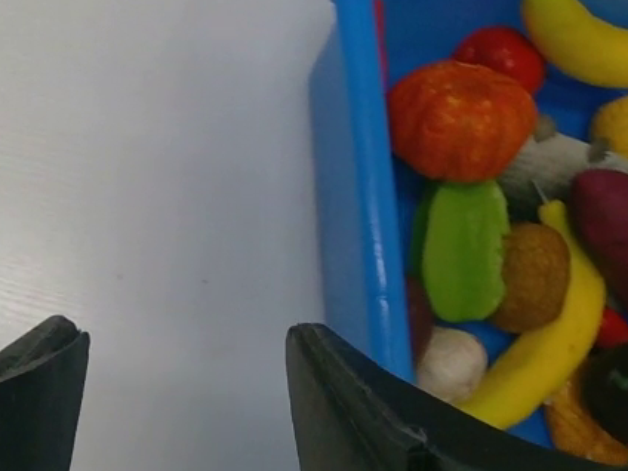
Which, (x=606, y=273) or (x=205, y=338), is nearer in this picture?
(x=205, y=338)

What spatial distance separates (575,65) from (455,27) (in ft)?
0.265

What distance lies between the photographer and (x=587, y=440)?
421 mm

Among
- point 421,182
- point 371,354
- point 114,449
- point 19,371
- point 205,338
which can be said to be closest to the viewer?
point 19,371

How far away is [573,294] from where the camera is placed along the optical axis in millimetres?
425

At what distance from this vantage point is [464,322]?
429 mm

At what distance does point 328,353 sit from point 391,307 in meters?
0.171

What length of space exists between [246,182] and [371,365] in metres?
0.300

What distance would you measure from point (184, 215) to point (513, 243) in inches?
7.78

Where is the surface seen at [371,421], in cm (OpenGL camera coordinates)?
(0.7, -2.4, -8.6)

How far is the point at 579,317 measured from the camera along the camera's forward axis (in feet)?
1.388

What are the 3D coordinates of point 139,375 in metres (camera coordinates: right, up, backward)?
(-0.101, -0.081, -0.357)

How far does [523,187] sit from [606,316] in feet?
0.314

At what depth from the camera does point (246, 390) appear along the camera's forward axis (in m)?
0.379

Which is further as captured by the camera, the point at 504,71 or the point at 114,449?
the point at 504,71

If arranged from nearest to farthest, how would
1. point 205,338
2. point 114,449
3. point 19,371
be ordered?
point 19,371 → point 114,449 → point 205,338

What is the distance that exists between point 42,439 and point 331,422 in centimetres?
4.9

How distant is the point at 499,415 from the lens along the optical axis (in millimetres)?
401

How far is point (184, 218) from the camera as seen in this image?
1.256 ft

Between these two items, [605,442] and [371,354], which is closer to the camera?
[371,354]

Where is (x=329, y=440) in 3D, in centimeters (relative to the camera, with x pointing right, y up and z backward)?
(0.2, -3.4, -10.7)

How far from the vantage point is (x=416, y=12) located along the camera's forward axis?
39.8 centimetres

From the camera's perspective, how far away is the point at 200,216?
1.269 ft
